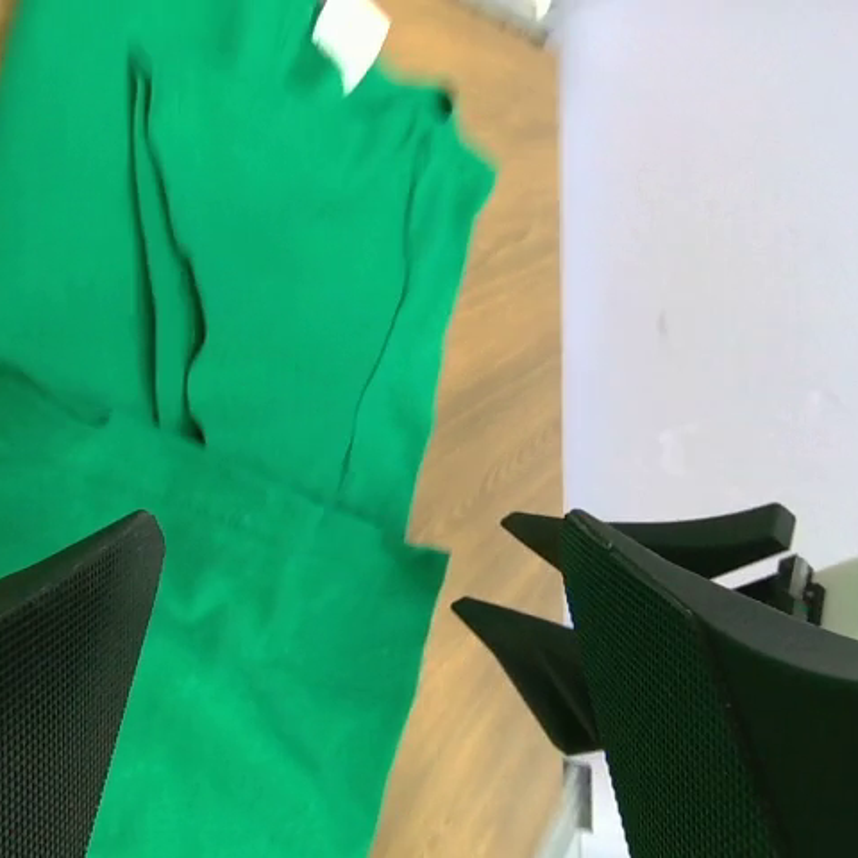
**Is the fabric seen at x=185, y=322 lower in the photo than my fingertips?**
No.

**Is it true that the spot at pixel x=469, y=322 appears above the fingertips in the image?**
Yes.

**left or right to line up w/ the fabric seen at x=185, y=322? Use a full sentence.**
The lateral correction needed for the fabric seen at x=185, y=322 is to the left.

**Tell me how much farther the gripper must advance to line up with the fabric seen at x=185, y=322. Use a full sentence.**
To be level with the fabric seen at x=185, y=322, the gripper must still advance 101mm.

